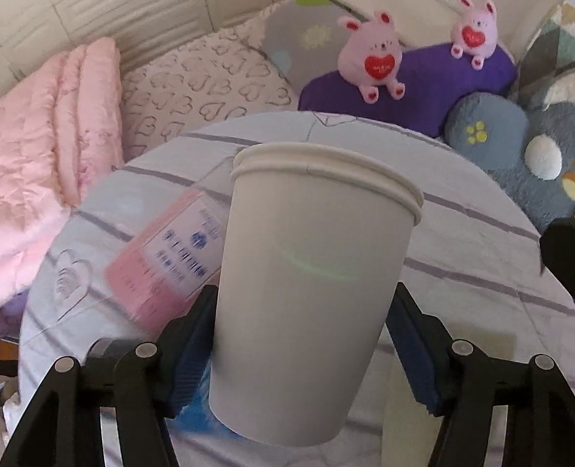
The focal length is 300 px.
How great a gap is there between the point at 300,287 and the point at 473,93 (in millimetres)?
672

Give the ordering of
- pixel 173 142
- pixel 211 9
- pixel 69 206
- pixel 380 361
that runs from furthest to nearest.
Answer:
pixel 211 9
pixel 69 206
pixel 173 142
pixel 380 361

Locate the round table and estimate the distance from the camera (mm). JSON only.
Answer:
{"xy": [480, 242], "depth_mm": 214}

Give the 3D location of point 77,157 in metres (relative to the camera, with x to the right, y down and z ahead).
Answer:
(-0.545, -0.182, 0.625)

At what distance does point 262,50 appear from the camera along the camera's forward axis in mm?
975

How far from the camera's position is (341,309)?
0.280 ft

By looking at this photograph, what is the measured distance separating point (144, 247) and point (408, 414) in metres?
0.18

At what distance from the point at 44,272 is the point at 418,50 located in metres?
0.76

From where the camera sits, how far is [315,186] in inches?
3.32

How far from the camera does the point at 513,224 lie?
21.7 centimetres

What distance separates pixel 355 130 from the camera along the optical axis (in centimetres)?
27.3

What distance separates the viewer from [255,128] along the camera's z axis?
28.7cm

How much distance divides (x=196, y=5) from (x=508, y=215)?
5.742 ft

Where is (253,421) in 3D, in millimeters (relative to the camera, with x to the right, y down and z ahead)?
(-12, 63, 86)

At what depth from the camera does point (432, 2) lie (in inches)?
32.27

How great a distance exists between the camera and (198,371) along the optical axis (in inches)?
3.43

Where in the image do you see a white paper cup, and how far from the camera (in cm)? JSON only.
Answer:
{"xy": [308, 286], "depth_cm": 8.4}

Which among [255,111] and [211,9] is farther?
[211,9]

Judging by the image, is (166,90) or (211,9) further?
(211,9)
